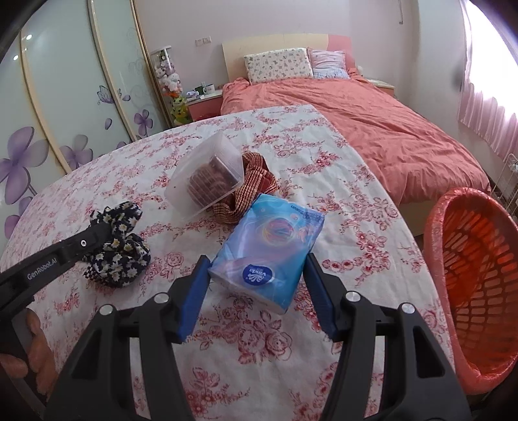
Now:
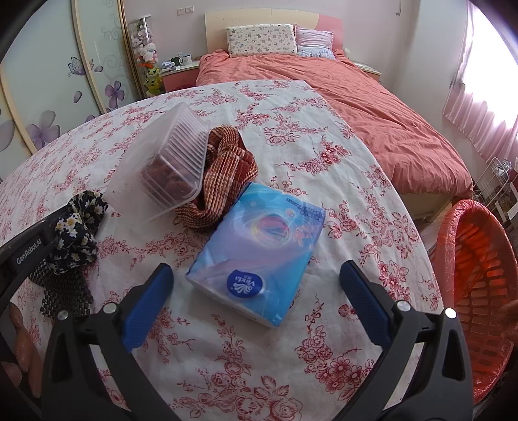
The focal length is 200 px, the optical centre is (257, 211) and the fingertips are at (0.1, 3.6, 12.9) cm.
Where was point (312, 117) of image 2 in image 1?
[313, 133]
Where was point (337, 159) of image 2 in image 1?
[329, 163]
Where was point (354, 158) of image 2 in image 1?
[343, 161]
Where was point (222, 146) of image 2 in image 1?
[250, 167]
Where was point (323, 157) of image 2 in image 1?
[318, 162]
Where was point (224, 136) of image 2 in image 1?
[251, 160]
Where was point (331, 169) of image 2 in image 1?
[323, 170]
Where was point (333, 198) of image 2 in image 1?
[323, 190]
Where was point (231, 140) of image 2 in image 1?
[256, 163]
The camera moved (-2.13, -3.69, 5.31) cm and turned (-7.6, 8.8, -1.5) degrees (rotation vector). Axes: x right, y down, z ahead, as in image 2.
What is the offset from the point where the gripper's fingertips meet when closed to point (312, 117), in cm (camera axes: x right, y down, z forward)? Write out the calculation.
In image 1: (313, 133)
Lens distortion: significant, but it mostly cancels in the depth
Corrected for the turn = (313, 133) rotated by (7.6, -8.8, 1.5) degrees = (286, 105)
Parallax in x = 286 − 312 = -26 px
Pixels from centre = 286 − 257 = 29 px
Depth = (focal length × move right − pixels from centre × move ahead) / parallax = (200 × (-2.13) − 29 × 5.31) / (-26) = (-426 − 153.99) / (-26) = -579.99 / (-26) = 22.3 cm
Right of the camera ≈ 6.9 cm
Down from the camera ≈ -11.8 cm
Offset = (right, down, depth) − fingertips = (6.9, -11.8, 22.3) − (0.1, 3.6, 12.9) = (6.8, -15.4, 9.4) cm
Would closing now pinch that exact spot? no
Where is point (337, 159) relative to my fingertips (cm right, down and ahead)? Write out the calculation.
In image 1: (329, 163)
Lens distortion: small
Corrected for the turn = (329, 163) rotated by (7.6, -8.8, 1.5) degrees = (300, 138)
Parallax in x = 300 − 337 = -37 px
Pixels from centre = 300 − 257 = 43 px
Depth = (focal length × move right − pixels from centre × move ahead) / parallax = (200 × (-2.13) − 43 × 5.31) / (-37) = (-426 − 228.33) / (-37) = -654.33 / (-37) = 17.7 cm
Right of the camera ≈ 7.7 cm
Down from the camera ≈ -5.0 cm
Offset = (right, down, depth) − fingertips = (7.7, -5.0, 17.7) − (0.1, 3.6, 12.9) = (7.6, -8.6, 4.8) cm
Would closing now pinch that exact spot? no
